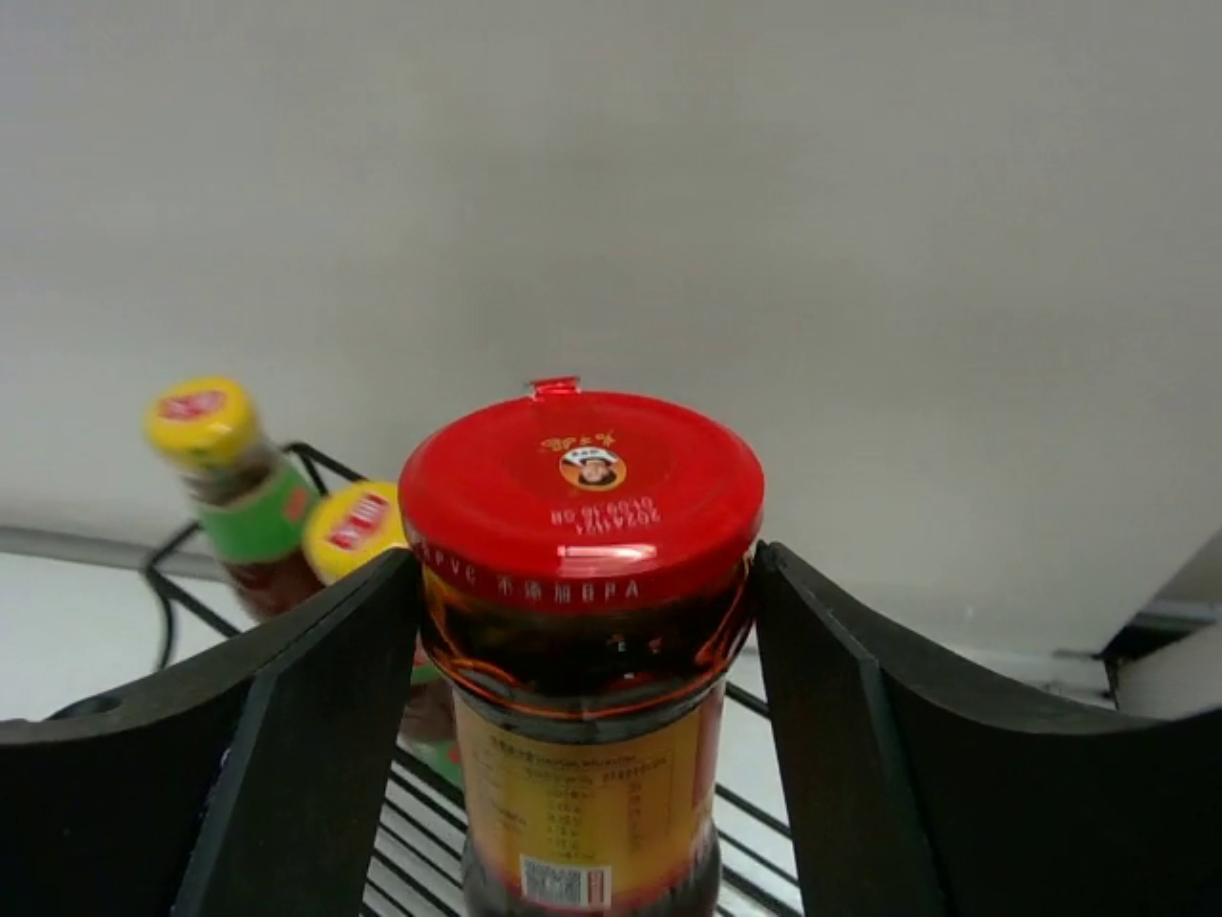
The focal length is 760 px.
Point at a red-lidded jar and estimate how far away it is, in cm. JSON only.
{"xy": [583, 524], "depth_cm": 11.3}
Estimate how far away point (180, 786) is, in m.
0.06
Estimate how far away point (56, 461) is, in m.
0.54
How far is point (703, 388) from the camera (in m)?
0.40
